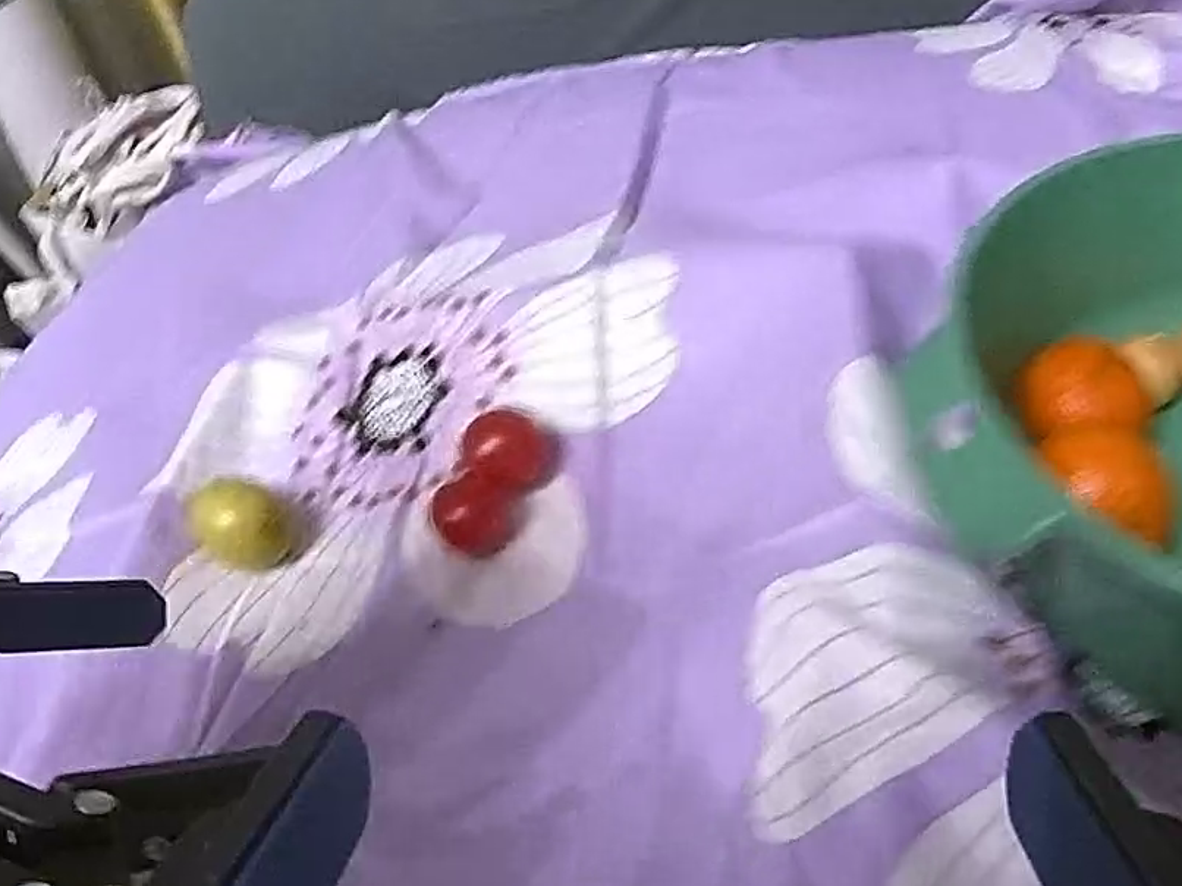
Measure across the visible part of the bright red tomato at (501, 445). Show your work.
Real size ≈ 3.4 cm
Edge pixels: (464, 431), (555, 466)
Size in pixels = √((555 − 464)² + (466 − 431)²) = 97 px
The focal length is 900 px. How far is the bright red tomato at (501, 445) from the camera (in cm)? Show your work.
Depth = focal length × real size / size in pixels = 900 × 3.4 / 97 = 31.5 cm
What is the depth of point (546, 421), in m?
0.33
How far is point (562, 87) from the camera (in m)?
0.59
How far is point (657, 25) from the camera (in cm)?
62.6
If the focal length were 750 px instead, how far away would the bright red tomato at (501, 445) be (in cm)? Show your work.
Depth = focal length × real size / size in pixels = 750 × 3.4 / 97 = 26.3 cm
